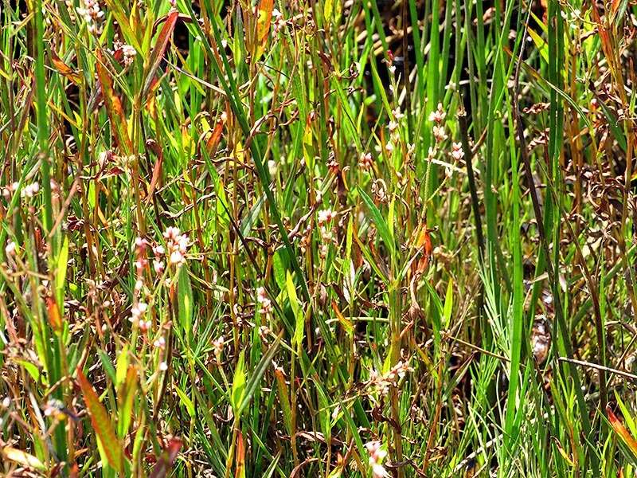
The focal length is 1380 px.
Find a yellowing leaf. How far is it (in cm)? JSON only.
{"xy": [295, 310], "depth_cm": 76.9}
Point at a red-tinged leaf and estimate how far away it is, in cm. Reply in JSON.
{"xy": [101, 424], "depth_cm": 62.3}
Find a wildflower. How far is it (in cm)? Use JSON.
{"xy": [175, 246], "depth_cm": 68.1}
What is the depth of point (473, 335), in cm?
100.1
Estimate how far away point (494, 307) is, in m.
0.867
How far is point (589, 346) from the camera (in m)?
1.021
